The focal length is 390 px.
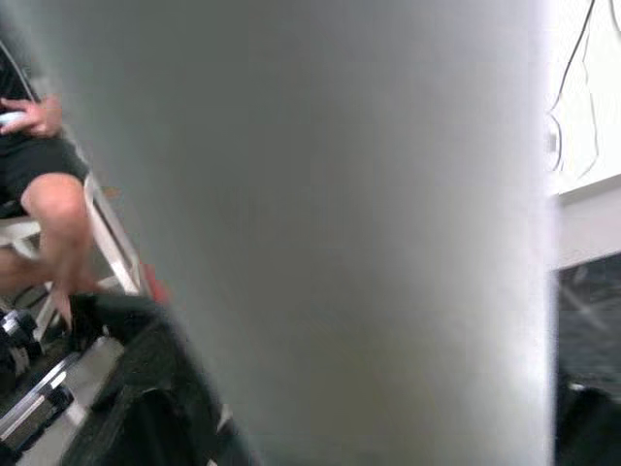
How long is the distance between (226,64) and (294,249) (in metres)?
0.02

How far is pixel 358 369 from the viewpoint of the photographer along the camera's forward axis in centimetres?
5.5

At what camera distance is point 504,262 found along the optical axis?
53 millimetres

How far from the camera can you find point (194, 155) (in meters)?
0.05

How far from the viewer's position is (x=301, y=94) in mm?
41

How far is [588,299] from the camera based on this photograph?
0.25 metres

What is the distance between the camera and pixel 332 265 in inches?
1.92

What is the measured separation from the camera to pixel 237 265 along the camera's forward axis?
0.168 feet

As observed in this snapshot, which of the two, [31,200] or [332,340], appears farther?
[31,200]

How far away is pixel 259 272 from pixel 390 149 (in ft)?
0.07

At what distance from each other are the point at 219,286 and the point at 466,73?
4.0 centimetres

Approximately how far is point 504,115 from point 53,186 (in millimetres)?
1099

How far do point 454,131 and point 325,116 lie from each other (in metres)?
0.01

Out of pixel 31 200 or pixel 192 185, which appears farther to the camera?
pixel 31 200

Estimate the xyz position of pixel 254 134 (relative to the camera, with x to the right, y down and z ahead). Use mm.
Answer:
(-7, -10, 44)

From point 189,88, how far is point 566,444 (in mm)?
79

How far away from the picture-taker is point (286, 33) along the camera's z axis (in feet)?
0.13

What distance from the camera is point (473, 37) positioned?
1.55 inches

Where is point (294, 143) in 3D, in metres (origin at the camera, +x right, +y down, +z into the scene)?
(-0.002, -0.009, 0.043)

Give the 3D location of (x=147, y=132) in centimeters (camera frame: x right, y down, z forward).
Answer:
(-2.0, -1.1, 4.6)

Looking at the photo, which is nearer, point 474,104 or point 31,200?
point 474,104
